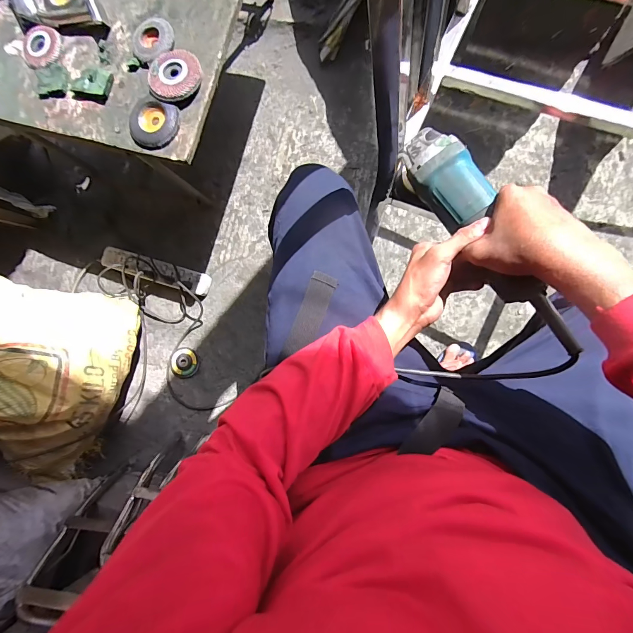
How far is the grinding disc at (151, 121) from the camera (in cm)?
58.3
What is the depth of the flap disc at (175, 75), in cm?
57.7
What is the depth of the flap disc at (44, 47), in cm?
63.5
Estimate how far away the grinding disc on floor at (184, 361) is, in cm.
95.3
